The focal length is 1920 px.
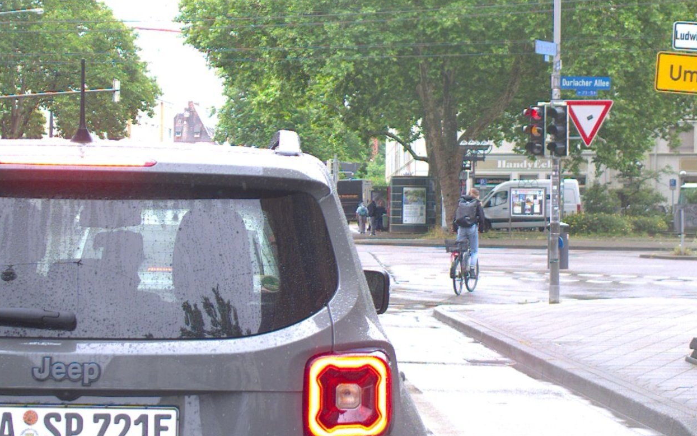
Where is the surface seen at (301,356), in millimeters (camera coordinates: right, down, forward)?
(-109, 321, 4473)

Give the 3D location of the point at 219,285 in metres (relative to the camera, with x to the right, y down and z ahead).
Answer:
(-0.30, 0.15, 4.40)

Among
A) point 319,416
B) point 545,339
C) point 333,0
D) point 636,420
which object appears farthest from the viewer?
point 333,0

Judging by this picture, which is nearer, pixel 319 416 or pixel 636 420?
pixel 319 416

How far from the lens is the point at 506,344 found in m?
21.4

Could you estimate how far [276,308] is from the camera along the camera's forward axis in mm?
4498

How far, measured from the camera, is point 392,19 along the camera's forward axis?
237 ft

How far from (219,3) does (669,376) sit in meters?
59.9

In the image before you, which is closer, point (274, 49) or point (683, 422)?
point (683, 422)

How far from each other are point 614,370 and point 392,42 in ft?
180

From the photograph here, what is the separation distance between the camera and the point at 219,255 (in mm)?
4396

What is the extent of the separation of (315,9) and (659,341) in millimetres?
52516

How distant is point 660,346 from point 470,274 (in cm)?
1383

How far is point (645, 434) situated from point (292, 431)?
9082 mm

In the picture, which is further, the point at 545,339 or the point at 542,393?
the point at 545,339

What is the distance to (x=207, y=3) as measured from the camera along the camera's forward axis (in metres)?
75.2

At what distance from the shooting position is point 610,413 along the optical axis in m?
14.7

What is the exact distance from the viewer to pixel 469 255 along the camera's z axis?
32.8m

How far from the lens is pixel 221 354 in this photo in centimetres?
432

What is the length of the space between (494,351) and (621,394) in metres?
5.29

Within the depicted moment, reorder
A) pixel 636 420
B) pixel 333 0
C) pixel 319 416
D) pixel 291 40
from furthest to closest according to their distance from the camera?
pixel 291 40, pixel 333 0, pixel 636 420, pixel 319 416

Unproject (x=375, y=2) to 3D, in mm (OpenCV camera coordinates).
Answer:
(999, -8023, 72136)

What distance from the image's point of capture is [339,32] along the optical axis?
71.6 m
